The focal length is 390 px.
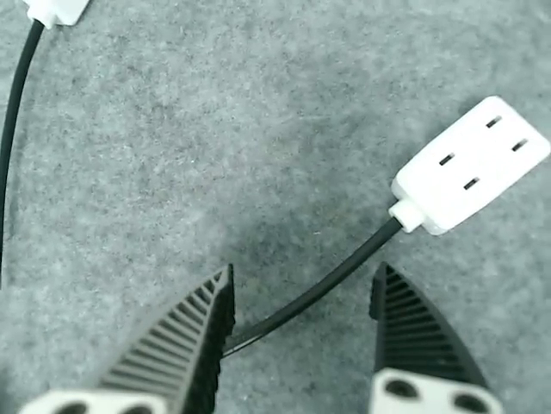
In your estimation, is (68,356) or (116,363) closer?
(116,363)

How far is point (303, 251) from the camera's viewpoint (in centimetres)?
16.4

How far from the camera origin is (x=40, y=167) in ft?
0.63

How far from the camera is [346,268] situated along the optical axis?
155 mm

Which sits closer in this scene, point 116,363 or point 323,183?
point 116,363

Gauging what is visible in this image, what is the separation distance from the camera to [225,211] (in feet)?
0.57

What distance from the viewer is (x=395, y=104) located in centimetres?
17.4

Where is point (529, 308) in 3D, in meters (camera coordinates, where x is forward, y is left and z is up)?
(0.146, -0.096, -0.038)

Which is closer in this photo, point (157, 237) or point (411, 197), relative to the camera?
point (411, 197)

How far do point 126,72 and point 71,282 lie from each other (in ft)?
0.35

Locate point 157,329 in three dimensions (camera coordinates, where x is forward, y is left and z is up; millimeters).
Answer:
(96, 29, -30)

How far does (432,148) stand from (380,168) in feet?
0.09

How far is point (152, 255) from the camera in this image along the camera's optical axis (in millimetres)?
173

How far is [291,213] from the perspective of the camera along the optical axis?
6.63 inches

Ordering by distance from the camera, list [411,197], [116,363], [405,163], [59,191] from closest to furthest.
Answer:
[116,363]
[411,197]
[405,163]
[59,191]

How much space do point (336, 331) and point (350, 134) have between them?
0.278 feet

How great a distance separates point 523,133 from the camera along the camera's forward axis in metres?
0.14

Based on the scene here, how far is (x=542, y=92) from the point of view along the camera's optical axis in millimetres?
165

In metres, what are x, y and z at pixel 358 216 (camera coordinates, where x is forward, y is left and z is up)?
(0.164, -0.036, -0.004)

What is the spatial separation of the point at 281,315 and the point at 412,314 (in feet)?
0.21

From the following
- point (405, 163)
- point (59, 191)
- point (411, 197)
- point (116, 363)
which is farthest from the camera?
point (59, 191)

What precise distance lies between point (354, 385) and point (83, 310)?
11.9 centimetres

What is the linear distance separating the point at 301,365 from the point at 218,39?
0.16 metres
